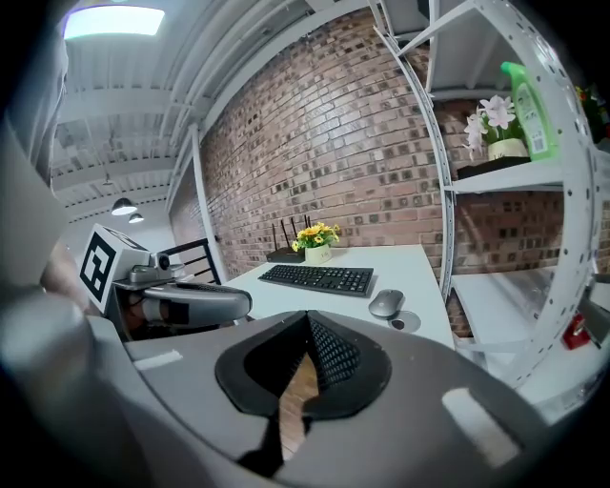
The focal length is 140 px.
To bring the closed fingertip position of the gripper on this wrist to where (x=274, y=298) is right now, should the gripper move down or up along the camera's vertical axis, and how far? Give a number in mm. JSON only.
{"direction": "down", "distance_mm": 133}

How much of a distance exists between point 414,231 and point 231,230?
5.429ft

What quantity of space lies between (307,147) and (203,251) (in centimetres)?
183.7

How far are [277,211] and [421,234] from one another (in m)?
0.905

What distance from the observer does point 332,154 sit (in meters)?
0.709

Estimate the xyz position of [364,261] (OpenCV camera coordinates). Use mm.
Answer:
(236, 90, 562)

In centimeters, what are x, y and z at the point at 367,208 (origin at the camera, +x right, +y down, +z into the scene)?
(30.6, -15.9, 68.7)

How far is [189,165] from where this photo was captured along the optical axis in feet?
6.661

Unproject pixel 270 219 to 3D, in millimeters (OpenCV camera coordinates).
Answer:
(-289, -157, 1105)

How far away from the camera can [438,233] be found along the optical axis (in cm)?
52.1

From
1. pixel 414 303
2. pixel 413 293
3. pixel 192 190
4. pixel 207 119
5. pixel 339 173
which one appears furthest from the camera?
pixel 192 190

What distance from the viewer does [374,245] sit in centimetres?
71.4

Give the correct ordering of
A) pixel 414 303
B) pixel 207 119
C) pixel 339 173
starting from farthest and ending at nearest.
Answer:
pixel 207 119 → pixel 339 173 → pixel 414 303

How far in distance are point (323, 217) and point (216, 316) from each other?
2.570 feet

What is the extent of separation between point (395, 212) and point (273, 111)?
106.6 cm

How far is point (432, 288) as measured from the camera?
0.288m

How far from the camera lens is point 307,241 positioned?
2.137ft

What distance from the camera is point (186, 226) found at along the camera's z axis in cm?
280.4

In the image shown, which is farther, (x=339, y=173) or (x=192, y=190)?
(x=192, y=190)

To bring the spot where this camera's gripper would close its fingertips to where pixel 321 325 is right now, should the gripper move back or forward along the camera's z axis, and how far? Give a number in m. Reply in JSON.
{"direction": "back", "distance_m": 0.020}

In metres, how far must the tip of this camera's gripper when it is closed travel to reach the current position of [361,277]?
0.327

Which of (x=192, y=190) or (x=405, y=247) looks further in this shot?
(x=192, y=190)

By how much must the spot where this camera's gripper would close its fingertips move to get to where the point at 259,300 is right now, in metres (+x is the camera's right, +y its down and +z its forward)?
(-0.144, 0.143, 0.322)

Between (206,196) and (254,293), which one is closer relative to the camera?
(254,293)

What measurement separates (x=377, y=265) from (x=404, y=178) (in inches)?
16.47

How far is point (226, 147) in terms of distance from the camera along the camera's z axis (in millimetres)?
1231

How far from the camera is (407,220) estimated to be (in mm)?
592
